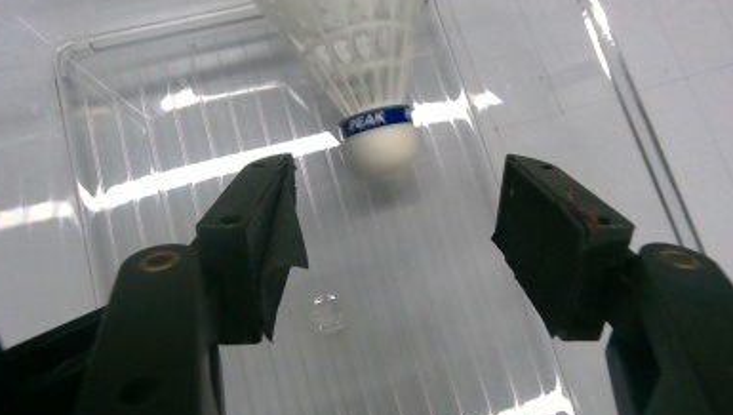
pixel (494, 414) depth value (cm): 14.6
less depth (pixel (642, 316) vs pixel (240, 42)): pixel (642, 316)
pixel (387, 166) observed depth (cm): 13.4
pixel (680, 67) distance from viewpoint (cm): 17.7
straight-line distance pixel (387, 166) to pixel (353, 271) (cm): 4.3
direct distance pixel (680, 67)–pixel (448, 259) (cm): 13.6
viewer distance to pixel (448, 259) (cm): 15.5
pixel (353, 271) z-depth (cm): 15.2
